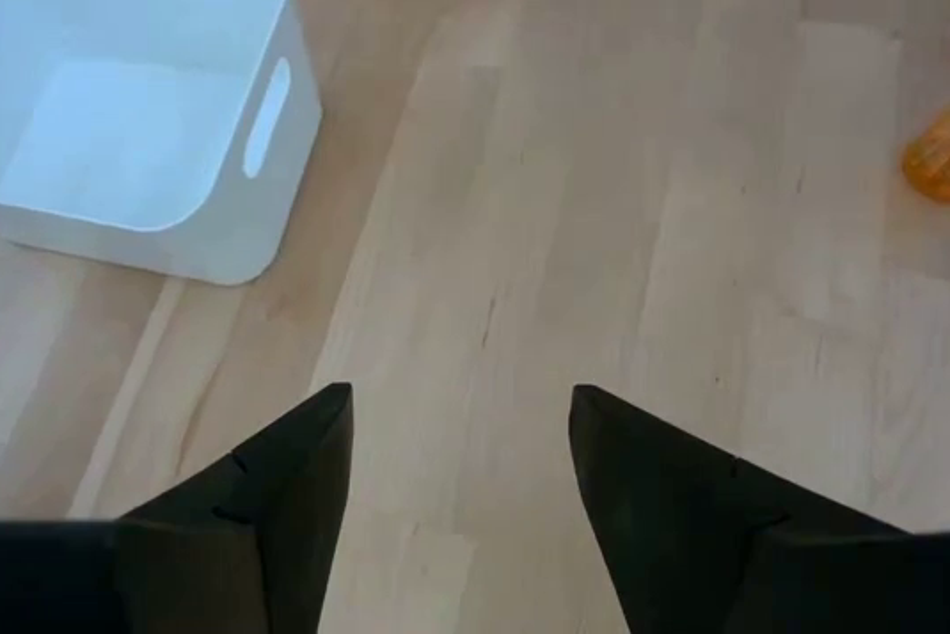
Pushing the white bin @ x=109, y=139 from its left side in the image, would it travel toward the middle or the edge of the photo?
the middle

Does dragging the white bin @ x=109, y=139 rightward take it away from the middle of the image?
no

